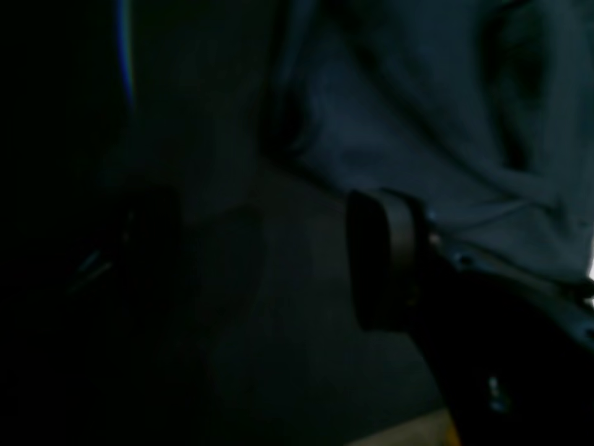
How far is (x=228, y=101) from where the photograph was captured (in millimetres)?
127

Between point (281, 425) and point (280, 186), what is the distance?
0.114 meters

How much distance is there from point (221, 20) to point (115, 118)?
5.5 cm

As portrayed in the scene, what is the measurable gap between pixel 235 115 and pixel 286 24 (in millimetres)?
47

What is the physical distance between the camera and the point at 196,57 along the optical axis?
0.117 m

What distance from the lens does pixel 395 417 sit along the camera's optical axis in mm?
226

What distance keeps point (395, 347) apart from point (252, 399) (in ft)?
0.356

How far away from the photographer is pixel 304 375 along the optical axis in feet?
0.546

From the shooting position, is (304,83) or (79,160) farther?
(304,83)

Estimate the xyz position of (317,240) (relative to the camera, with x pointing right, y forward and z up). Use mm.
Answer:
(9, 163, -8)

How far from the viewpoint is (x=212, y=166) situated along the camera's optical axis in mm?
124

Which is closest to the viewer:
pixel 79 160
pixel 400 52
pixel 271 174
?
pixel 79 160

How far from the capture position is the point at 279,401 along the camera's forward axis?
0.158m

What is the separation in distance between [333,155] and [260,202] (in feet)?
0.159

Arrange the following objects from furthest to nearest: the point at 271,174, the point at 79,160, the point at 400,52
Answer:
the point at 400,52, the point at 271,174, the point at 79,160

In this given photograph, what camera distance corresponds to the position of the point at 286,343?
0.156 m

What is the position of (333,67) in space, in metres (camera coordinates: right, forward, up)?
(0.017, 0.165, 0.075)

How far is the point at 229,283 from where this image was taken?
0.439 feet

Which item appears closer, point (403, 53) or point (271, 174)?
point (271, 174)

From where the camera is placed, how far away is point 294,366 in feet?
0.530

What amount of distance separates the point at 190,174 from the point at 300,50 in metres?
0.076

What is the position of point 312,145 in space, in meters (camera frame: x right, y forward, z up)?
(0.007, 0.156, 0.035)

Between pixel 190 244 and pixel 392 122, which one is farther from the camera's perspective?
pixel 392 122
